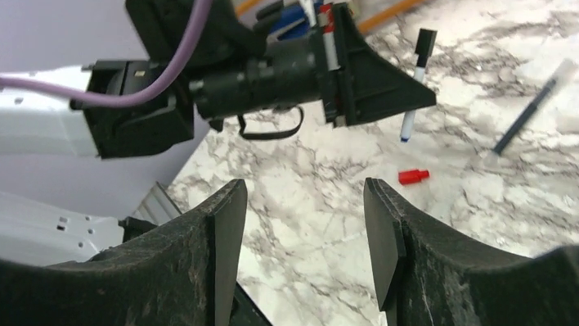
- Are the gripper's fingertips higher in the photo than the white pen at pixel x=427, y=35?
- no
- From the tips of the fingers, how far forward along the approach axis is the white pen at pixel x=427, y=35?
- approx. 183 mm
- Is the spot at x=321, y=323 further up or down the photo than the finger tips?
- down
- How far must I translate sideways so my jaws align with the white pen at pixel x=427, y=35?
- right by 99 mm
